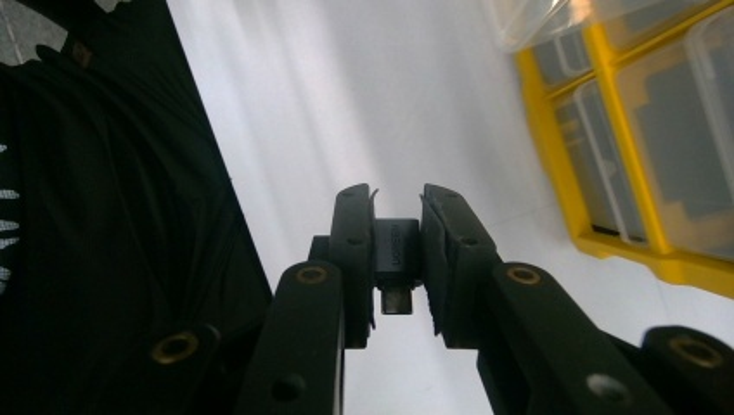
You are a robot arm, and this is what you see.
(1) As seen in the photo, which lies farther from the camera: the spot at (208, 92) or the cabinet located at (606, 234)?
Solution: The spot at (208, 92)
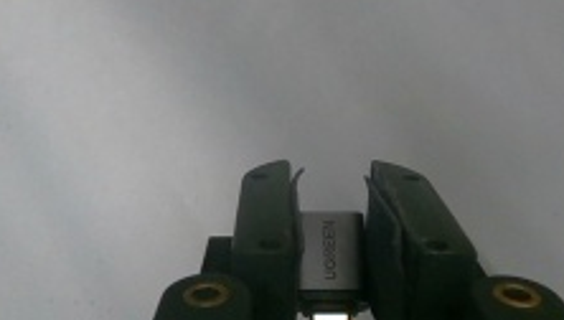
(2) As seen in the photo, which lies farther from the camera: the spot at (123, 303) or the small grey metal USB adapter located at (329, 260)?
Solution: The spot at (123, 303)
